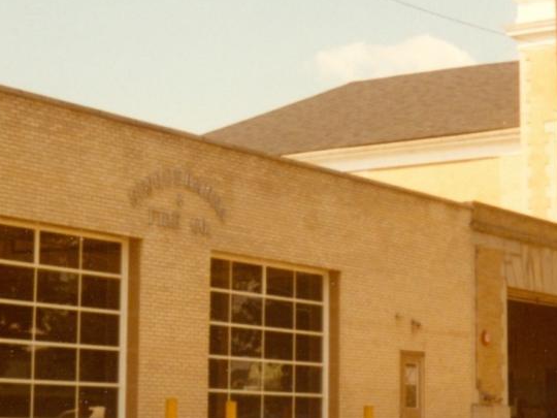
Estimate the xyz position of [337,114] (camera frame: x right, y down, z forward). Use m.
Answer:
(2.00, -3.19, 47.22)

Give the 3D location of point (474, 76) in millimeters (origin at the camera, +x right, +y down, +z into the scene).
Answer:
(6527, -4385, 46547)

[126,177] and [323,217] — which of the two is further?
[323,217]

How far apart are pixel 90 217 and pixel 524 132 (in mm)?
19798

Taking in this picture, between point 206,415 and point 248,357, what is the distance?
6.07 feet

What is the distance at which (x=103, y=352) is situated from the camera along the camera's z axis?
2317 cm

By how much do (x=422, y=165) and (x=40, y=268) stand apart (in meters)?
21.9

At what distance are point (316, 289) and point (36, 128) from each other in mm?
8237

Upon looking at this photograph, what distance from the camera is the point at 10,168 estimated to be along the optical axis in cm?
2127

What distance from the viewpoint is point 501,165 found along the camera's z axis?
40.9 m

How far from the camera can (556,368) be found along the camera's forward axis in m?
38.9

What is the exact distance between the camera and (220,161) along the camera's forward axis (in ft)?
83.3

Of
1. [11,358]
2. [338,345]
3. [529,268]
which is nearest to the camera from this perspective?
[11,358]

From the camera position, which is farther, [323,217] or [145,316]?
[323,217]

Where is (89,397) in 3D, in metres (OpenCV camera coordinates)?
(-3.07, 3.06, 22.89)

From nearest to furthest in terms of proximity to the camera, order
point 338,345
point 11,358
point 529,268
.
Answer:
point 11,358
point 338,345
point 529,268

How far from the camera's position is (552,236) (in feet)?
117

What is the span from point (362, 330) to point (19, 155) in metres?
9.67

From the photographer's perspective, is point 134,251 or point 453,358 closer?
point 134,251

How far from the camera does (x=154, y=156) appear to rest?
23910 mm

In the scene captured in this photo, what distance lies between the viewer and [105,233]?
23.0 metres

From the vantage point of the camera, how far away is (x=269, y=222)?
26.4 meters

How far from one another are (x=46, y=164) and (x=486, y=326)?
14114mm
